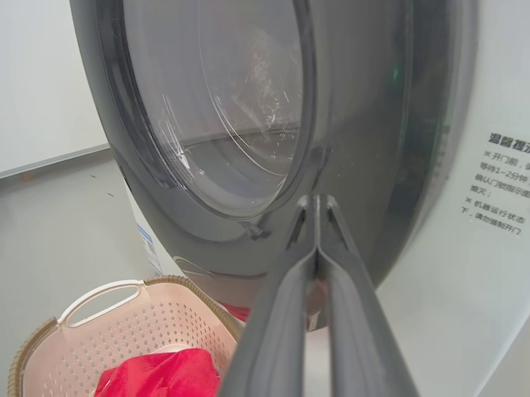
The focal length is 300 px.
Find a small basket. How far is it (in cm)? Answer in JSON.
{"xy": [167, 319], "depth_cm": 38.9}
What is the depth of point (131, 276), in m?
0.560
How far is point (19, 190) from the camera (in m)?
0.872
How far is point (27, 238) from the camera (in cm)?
66.3
